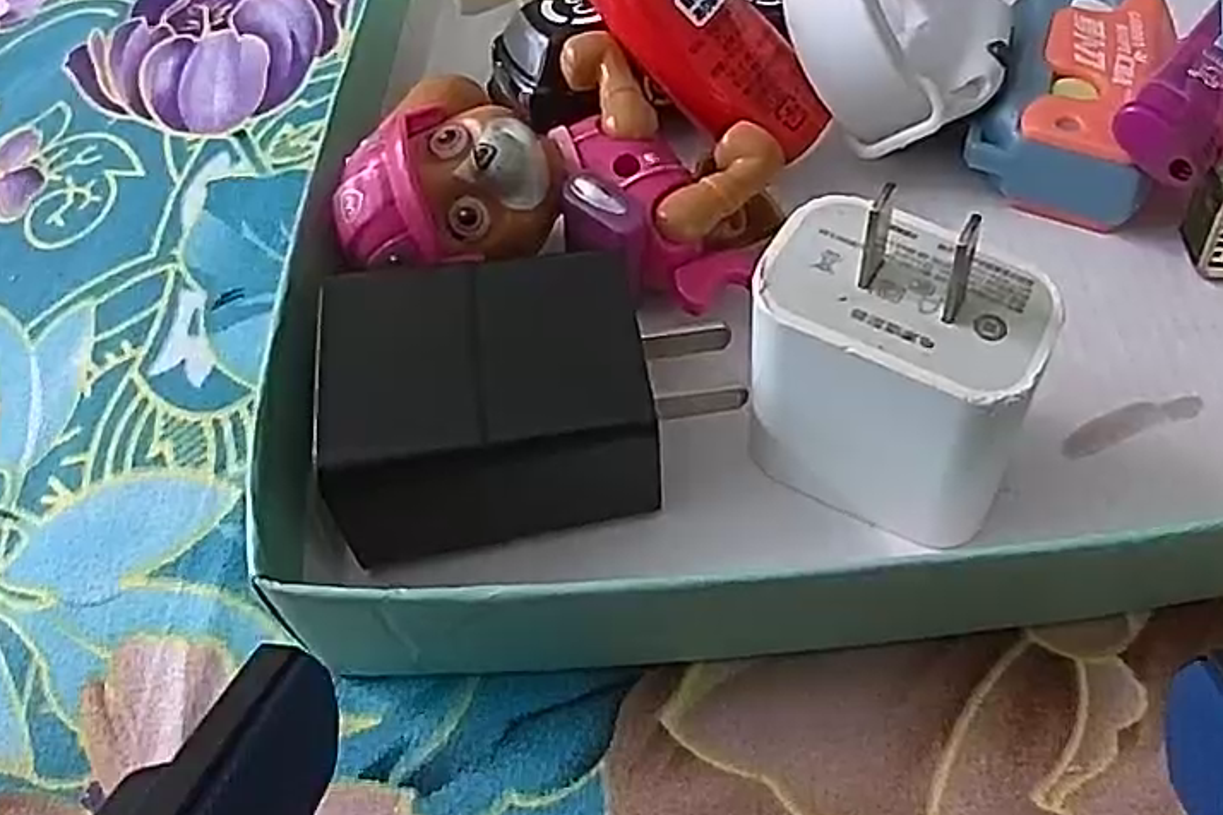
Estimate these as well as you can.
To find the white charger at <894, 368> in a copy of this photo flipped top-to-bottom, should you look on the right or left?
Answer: right
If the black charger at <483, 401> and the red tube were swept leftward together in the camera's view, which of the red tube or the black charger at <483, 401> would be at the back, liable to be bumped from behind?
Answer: the red tube
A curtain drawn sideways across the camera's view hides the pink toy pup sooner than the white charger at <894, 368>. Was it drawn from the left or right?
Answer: left
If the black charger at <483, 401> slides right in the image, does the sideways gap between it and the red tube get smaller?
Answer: yes
